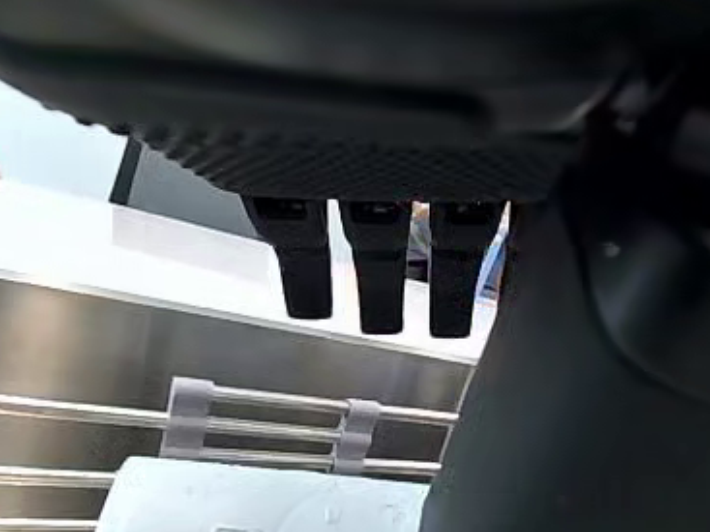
[request] What distance separates point 213,529 from the camera? No need to be exact.
[reply] Estimated at 13 cm.
[request] Can you tell if point 188,507 is closer to the camera than point 12,20? Write 1 for yes and 0 for no.
[reply] 0
[request] Give me the depth of point 405,155. No need to be exact.
[reply] 7 cm.
[request] Is point 380,182 nearer than 10 cm to the camera or not? Write 1 for yes and 0 for no.
[reply] 1
[request] At what distance from the camera does point 467,457 appear? No need to be exact.
[reply] 6 cm, roughly.
[request] Say the depth of point 656,509. No need to be exact.
[reply] Point 656,509 sits about 5 cm away.
[request] Find the real distance, not the image one, between point 405,155 and point 380,182. No need to be exact.
[reply] Just about 1 cm.
[request] If you measured straight from point 213,529 to point 467,457 with a ruler, what would you get? No need to be exact.
[reply] Roughly 9 cm in a straight line.
